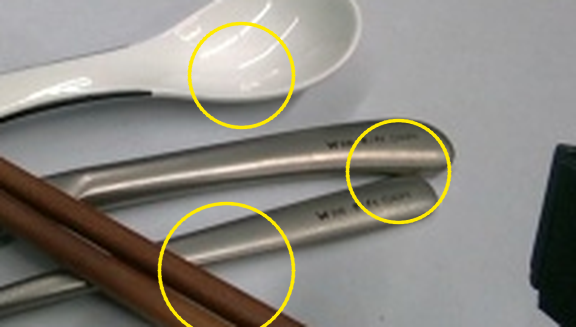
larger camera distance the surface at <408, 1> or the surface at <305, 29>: the surface at <408, 1>
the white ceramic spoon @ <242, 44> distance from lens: 7.0 in
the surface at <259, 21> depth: 7.3 in
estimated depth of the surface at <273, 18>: 7.3 in
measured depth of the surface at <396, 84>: 8.1 in
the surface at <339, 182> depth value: 6.9 in
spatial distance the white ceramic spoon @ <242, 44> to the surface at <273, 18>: 0.6 in
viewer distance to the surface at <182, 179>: 6.1 in
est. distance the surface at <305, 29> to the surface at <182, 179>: 2.4 in
